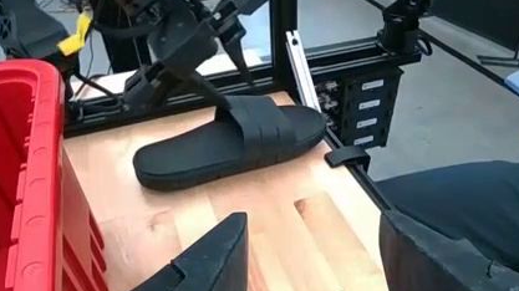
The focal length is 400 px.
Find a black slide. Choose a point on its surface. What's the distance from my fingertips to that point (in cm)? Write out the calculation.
Where the fingertips would meet: pixel (314, 225), depth ≈ 11.0 cm
Black slide: pixel (258, 133), depth ≈ 52.1 cm
Forward = object depth - fingertip depth = 52.1 - 11.0 = 41.1 cm
Right of the fingertips ≈ -3.5 cm
Down from the fingertips ≈ -4.6 cm
Total distance = √(forward² + right² + down²) = √(41.1² + (-3.5)² + (-4.6)²) = 41.5 cm
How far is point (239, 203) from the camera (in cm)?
50.0
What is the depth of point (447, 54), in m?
2.707
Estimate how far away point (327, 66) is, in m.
0.744
